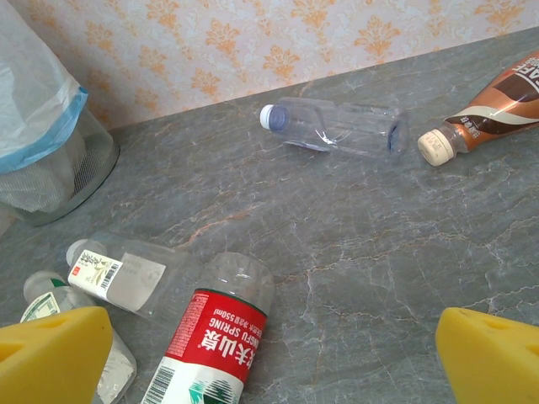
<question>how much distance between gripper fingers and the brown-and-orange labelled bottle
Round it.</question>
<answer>0.29m</answer>
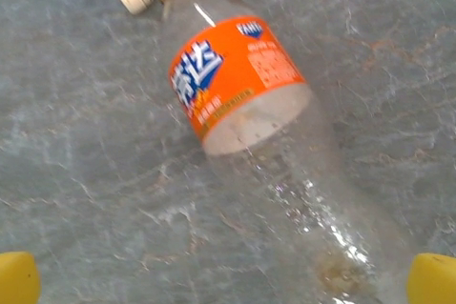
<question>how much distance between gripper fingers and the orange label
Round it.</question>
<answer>0.12m</answer>
